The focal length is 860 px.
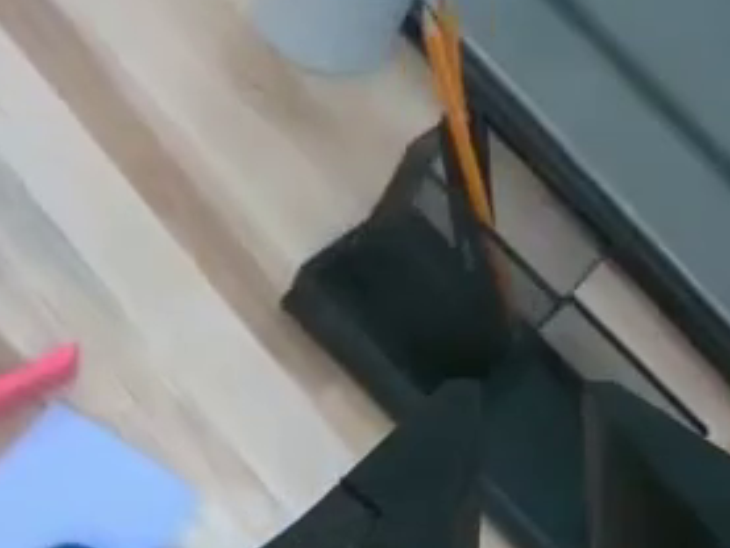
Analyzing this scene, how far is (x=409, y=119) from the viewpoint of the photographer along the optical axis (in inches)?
21.28

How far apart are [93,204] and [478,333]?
8.08 inches

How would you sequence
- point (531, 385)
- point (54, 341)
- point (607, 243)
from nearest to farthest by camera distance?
1. point (54, 341)
2. point (531, 385)
3. point (607, 243)

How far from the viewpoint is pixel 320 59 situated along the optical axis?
1.731ft

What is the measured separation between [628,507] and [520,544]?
1.172 feet

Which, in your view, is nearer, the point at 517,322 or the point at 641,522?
the point at 641,522

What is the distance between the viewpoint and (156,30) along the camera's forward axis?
51.1cm

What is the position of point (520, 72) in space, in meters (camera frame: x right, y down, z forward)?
(0.360, -0.463, 1.932)

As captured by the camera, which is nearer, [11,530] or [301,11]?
[11,530]

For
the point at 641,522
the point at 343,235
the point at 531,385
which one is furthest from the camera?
the point at 531,385

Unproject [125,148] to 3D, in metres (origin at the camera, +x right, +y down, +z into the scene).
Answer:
(-0.125, -0.066, 0.464)

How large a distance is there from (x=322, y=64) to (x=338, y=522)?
485 millimetres

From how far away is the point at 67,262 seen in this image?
0.423 metres

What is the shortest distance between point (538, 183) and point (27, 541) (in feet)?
1.120

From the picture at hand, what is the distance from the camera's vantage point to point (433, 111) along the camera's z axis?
55.2 cm

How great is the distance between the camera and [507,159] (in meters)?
0.531

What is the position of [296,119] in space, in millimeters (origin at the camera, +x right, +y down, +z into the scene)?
(-39, -91, 511)

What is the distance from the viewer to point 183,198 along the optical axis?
0.460m

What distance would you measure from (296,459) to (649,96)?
1869mm

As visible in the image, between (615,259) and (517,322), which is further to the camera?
(615,259)

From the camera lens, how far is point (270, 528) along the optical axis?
1.279ft

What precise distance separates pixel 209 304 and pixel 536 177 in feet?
0.728

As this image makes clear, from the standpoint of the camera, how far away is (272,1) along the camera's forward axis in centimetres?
51.2
